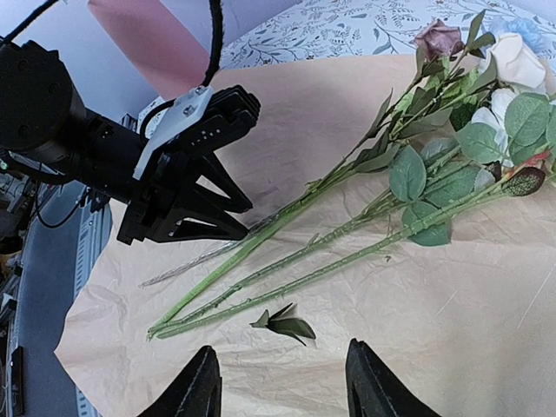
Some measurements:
Relative to the jaws, the side-to-side position of the green leaf seen at (408, 171) is 3.9 inches right.
Measured from the fingertips, the paper seen at (458, 316) is 5.8 inches away.
In the end effector frame, the vertical misalignment between the approach axis and the green leaf seen at (408, 171) is 0.8 inches up.
Along the camera's viewing axis, the green leaf seen at (408, 171) is 8.5 inches out.
